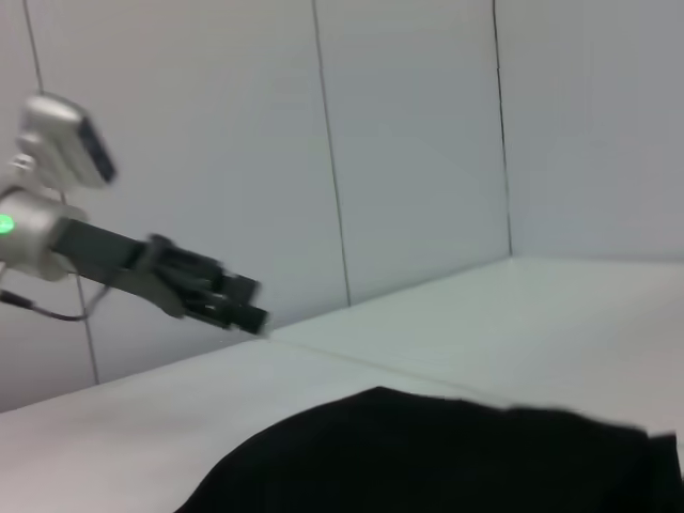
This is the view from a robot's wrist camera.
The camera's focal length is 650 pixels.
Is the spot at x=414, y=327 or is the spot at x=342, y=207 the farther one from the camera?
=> the spot at x=342, y=207
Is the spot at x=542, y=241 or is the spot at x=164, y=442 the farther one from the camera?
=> the spot at x=542, y=241
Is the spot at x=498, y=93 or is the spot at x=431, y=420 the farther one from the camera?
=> the spot at x=498, y=93
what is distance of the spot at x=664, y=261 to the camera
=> 107.4 cm
